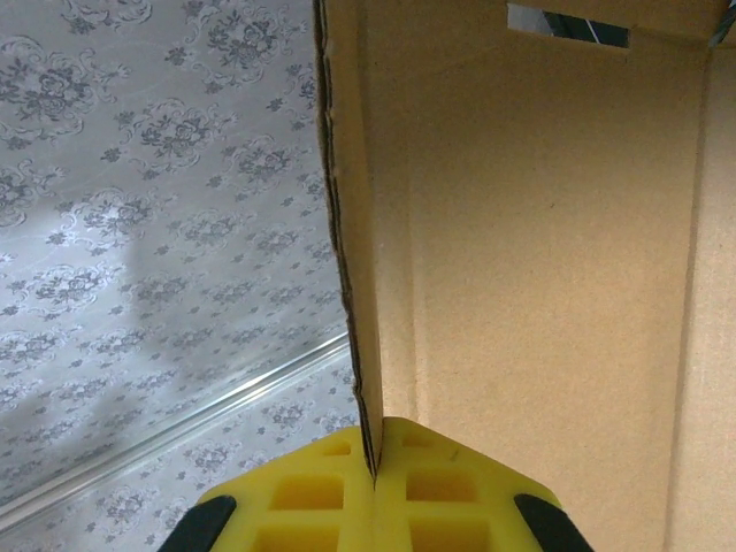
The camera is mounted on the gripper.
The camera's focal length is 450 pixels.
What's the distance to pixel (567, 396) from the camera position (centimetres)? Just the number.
15.4
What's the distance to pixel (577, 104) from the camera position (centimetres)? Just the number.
13.0
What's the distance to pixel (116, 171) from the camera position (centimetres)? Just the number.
33.6
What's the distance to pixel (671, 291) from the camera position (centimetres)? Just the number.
15.8
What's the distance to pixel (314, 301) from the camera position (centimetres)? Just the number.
65.7
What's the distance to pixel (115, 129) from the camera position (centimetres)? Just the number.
31.1
